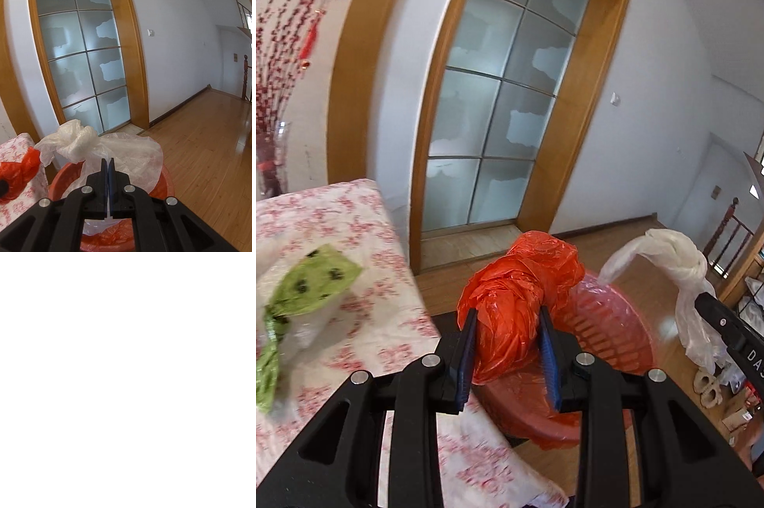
Pixel (90, 111) vs pixel (59, 157): is the first one farther from the camera?
Yes.
Would the wooden floor at (207, 140) be more than 75 cm from the camera in this shot?
Yes.
Quick one: depth of pixel (90, 137)?
12.4 cm.
Farther one, pixel (214, 159) or pixel (117, 191)?
That's pixel (214, 159).
Pixel (61, 73) further away than pixel (131, 64)?
No.
how far is pixel (90, 111) from the wooden floor at (207, 140) in real life
It's about 147.8 cm.
how far is it pixel (59, 157) to pixel (90, 137)
Somewhere around 120.2 cm.
Estimate how far pixel (117, 191) lies from pixel (131, 64) in the physical scene.
Around 159.4 cm.
